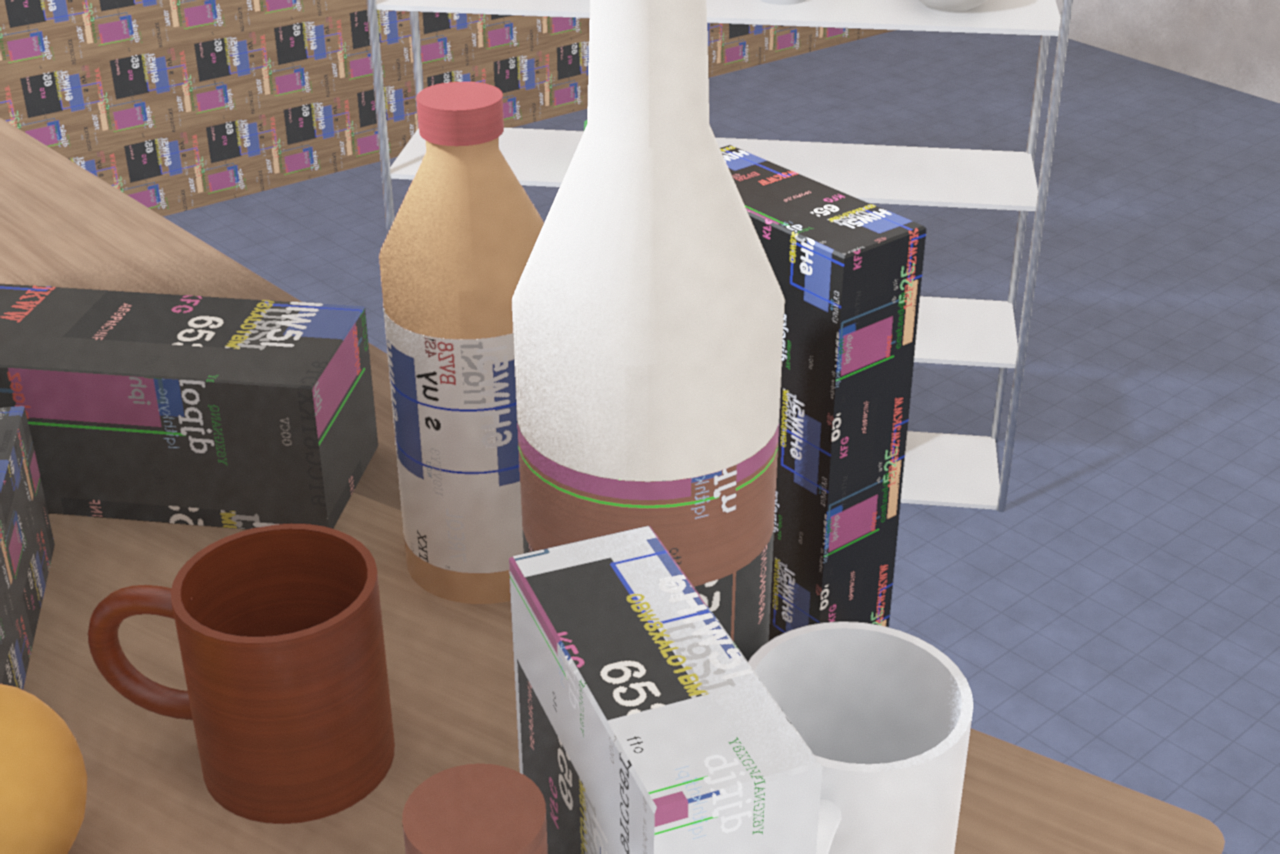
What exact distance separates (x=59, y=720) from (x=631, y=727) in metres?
0.256

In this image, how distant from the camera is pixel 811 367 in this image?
1.665 ft

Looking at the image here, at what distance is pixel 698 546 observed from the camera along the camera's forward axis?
45.8cm

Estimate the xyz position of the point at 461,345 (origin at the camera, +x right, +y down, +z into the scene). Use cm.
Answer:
(-6.4, -2.9, 58.7)

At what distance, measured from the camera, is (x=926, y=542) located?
2.119 metres

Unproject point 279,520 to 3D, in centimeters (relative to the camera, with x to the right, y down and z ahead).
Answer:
(-15.1, 3.9, 68.5)

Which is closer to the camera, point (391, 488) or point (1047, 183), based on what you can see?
point (391, 488)

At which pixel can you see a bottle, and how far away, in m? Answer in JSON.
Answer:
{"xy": [458, 346], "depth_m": 0.588}

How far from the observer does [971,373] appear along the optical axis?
2511 mm

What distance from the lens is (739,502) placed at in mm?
459

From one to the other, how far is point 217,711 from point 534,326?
7.07 inches

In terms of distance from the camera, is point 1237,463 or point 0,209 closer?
point 0,209

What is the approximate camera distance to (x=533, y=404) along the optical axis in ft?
1.481

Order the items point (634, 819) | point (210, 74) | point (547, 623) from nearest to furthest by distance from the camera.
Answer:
point (634, 819), point (547, 623), point (210, 74)

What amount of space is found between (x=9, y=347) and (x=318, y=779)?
0.259 meters

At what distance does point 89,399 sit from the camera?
668 mm

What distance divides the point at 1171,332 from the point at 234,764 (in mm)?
2330

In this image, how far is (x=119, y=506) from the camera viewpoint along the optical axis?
694mm
